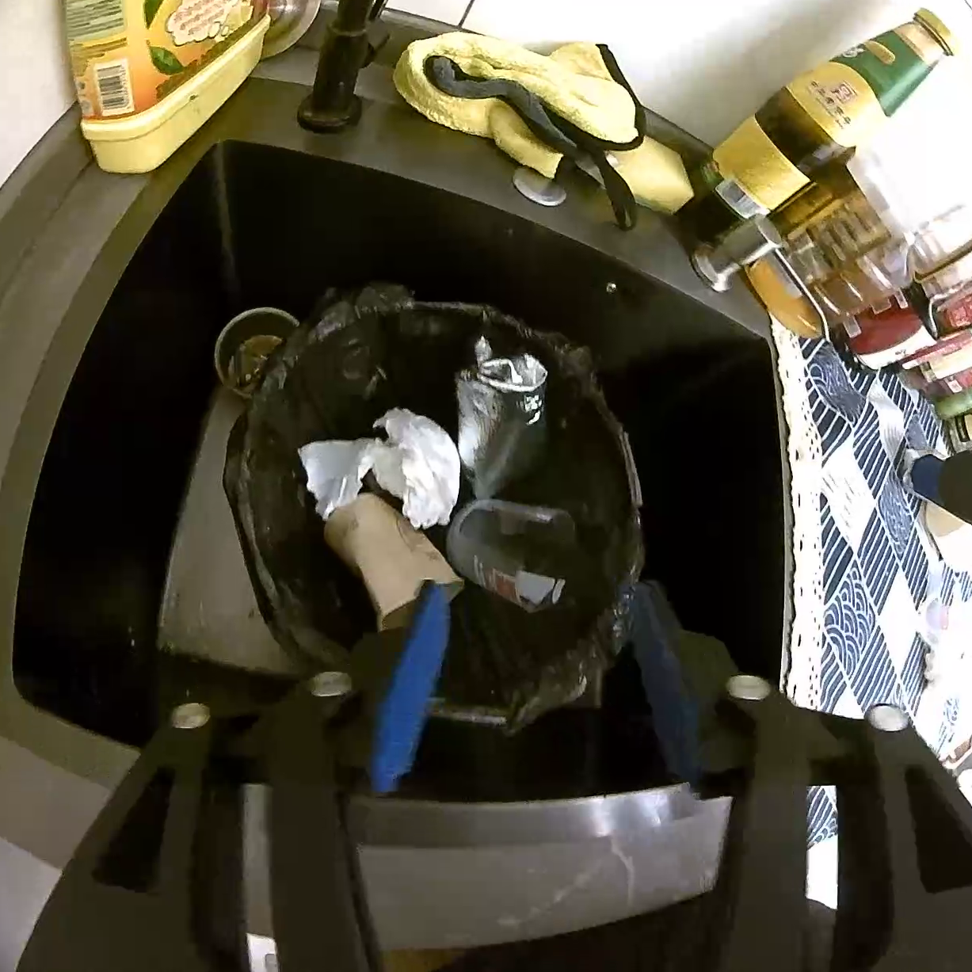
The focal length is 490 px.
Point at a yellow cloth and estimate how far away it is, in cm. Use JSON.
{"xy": [573, 83], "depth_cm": 24.2}
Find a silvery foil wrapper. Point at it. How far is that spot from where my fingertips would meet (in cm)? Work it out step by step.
Where the fingertips would meet: at (541, 598), depth ≈ 13.1 cm
Silvery foil wrapper: at (502, 390), depth ≈ 29.3 cm
Forward = object depth − fingertip depth = 29.3 − 13.1 = 16.2 cm
Right of the fingertips ≈ -2.4 cm
Down from the fingertips ≈ -8.3 cm
Straight-line distance = √(forward² + right² + down²) = √(16.2² + (-2.4)² + (-8.3)²) = 18.4 cm
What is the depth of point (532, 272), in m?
0.296
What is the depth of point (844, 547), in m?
0.319
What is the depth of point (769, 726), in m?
0.064
